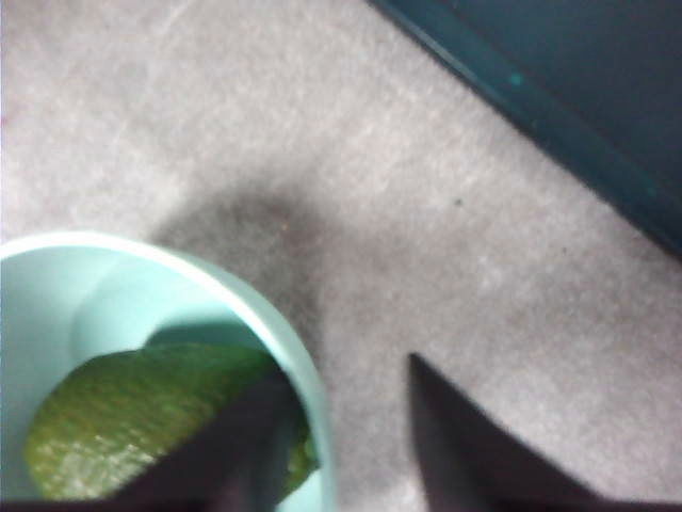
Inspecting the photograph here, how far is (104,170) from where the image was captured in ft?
0.549

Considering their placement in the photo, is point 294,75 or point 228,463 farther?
point 294,75

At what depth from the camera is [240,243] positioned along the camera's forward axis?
0.162m

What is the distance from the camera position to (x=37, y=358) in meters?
0.153

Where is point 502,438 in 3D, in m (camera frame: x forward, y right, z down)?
(0.081, 0.026, 0.031)

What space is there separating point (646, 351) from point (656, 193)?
0.047 metres

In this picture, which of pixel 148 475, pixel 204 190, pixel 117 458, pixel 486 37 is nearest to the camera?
pixel 148 475

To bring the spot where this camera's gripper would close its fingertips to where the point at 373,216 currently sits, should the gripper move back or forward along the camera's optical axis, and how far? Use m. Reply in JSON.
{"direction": "forward", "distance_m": 0.031}

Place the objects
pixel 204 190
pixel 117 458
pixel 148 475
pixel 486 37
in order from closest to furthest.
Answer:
pixel 148 475, pixel 117 458, pixel 486 37, pixel 204 190

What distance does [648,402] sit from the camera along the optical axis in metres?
0.146

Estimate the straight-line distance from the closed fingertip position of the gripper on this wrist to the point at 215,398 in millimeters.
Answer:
35

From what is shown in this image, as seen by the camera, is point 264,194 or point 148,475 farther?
point 264,194

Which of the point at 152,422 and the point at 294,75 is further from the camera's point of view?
the point at 294,75

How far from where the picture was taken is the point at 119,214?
0.551 ft

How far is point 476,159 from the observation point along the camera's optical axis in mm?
147

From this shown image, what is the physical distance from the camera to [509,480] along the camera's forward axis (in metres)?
0.070

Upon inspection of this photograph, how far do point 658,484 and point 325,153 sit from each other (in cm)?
14.6

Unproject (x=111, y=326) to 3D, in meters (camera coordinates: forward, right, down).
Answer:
(0.162, -0.080, 0.024)

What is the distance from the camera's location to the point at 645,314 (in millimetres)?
143

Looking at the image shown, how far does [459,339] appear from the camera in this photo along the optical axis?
15.3 centimetres

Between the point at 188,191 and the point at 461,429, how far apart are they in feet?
0.394

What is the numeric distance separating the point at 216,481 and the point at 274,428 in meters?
0.026

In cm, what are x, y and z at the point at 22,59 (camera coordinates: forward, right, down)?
(16.9, -11.5, -6.9)

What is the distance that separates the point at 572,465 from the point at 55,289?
0.165 metres

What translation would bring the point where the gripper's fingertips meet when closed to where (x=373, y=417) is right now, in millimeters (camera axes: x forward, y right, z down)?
(37, 7, 25)

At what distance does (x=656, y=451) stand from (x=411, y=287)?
0.089m

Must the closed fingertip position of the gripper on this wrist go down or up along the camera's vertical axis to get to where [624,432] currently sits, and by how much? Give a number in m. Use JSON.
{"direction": "down", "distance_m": 0.025}
